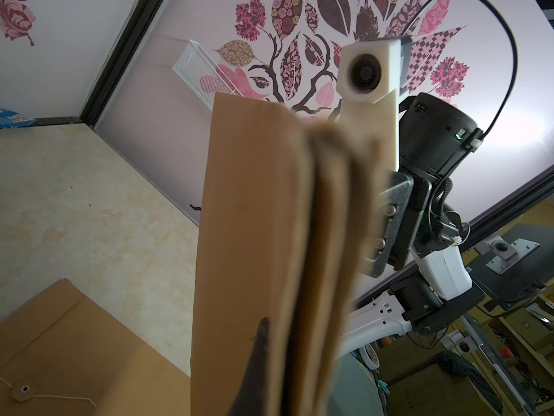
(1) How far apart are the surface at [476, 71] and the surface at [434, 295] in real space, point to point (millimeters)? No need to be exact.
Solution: 511 millimeters.
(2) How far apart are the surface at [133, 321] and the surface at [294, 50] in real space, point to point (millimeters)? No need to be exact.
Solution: 654 millimeters.
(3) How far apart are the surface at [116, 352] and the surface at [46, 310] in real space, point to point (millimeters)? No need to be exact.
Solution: 113 millimeters.
